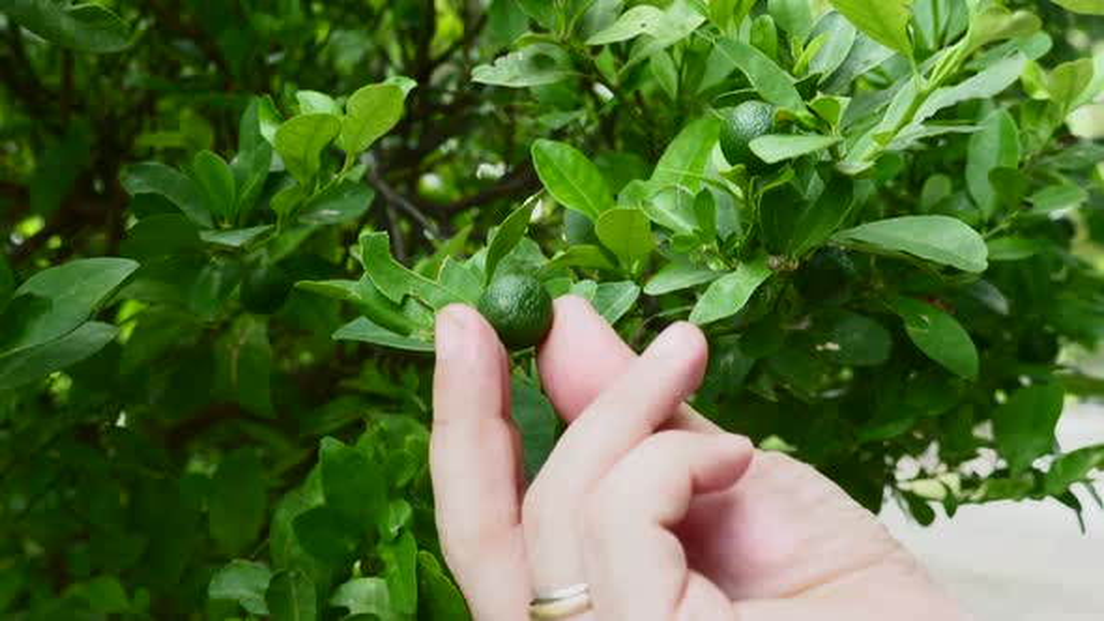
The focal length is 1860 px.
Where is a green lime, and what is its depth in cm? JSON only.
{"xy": [517, 309], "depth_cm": 55.1}
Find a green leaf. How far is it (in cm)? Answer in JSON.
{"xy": [923, 240], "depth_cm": 58.2}
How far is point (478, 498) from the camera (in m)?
0.54
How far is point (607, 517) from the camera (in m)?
0.52
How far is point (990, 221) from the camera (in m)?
0.71
